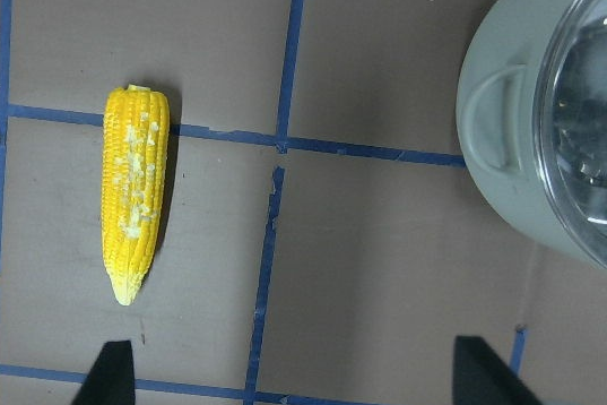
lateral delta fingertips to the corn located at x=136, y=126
10 cm to the left, roughly.
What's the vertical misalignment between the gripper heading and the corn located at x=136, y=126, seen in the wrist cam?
Should be 6 cm up.
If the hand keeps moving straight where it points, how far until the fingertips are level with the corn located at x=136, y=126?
25 cm from the fingertips.
